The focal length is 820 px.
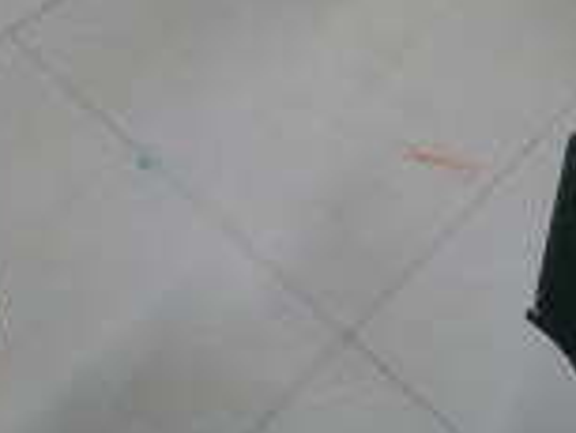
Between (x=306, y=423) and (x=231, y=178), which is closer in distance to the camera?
(x=306, y=423)

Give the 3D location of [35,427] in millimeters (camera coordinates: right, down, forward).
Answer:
(-41, 34, 127)

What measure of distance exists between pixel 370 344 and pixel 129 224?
48 mm

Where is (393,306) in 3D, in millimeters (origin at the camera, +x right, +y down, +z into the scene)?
(18, 16, 147)

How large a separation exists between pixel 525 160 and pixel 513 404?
0.167ft

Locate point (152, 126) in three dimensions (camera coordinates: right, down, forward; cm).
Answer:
(-2.7, -1.7, 15.9)

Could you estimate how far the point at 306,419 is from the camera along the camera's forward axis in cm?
13.4

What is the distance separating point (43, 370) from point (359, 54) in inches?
3.59

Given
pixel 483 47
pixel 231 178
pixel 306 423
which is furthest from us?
pixel 483 47

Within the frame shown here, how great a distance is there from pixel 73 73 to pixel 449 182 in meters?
0.077

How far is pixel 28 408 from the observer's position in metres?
0.128

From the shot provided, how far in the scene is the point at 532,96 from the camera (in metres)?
0.174

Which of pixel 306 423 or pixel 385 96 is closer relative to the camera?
pixel 306 423

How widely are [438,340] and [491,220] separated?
0.091ft

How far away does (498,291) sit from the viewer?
0.496 ft

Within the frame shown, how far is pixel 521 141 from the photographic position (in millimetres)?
168

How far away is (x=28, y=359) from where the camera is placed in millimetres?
132

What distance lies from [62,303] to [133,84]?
0.160ft

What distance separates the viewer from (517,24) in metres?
0.184

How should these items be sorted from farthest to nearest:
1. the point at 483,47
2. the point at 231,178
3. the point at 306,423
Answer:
the point at 483,47
the point at 231,178
the point at 306,423

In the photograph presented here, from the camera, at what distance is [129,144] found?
0.156 m

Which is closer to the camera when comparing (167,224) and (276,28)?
(167,224)

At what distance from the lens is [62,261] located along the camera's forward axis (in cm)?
14.2
